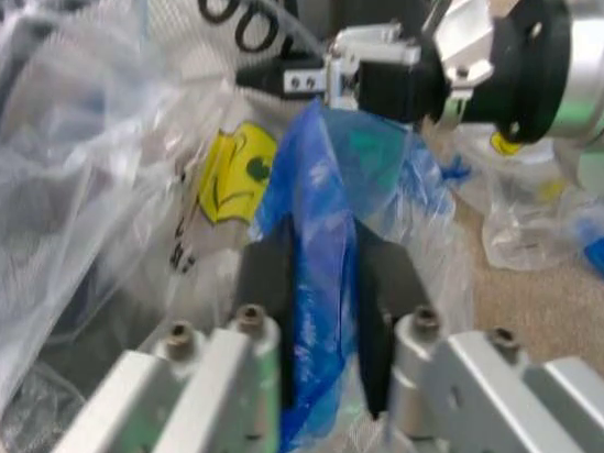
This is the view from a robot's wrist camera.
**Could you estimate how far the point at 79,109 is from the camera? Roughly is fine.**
15 cm.

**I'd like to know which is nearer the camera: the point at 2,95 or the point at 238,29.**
The point at 2,95.

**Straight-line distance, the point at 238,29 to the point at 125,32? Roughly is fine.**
7 cm.

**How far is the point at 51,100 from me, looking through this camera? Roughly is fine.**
14 cm.

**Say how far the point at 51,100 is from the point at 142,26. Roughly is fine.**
6 cm.

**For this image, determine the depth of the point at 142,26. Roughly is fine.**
18 cm.

